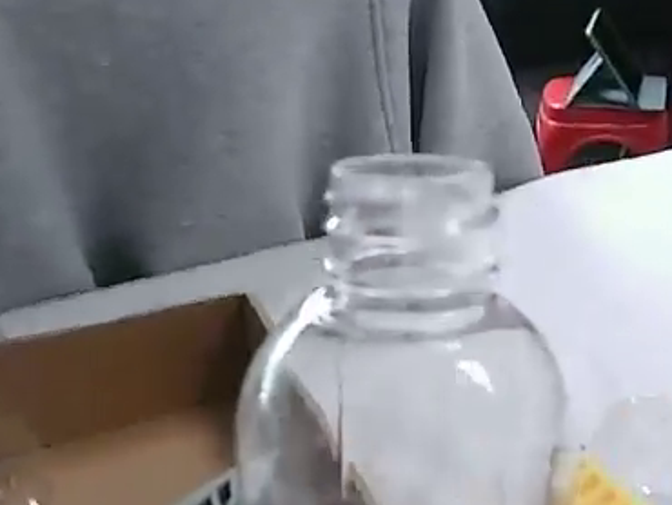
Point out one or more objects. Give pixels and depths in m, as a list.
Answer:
- seat (153, 79): 0.418 m

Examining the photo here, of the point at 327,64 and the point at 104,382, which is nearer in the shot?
the point at 104,382

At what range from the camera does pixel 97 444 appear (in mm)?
356

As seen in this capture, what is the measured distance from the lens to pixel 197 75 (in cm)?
42.7

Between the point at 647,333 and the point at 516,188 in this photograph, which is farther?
the point at 516,188

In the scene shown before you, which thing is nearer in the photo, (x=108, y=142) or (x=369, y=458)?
(x=369, y=458)

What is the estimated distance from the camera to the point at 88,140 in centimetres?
42.4

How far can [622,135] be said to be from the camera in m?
1.55

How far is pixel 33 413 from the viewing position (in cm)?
34.8

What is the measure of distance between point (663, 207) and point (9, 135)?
0.39 meters

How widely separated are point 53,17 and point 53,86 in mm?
33

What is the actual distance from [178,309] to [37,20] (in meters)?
0.14

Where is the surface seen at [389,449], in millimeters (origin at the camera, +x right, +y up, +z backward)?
(6, -21, -84)

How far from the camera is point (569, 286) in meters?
0.45

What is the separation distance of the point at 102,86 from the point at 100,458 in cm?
17.9

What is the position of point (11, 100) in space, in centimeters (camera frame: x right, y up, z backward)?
(-15.0, 7.0, -39.6)

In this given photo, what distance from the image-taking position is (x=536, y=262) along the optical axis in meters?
0.48

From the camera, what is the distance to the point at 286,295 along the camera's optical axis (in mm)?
462
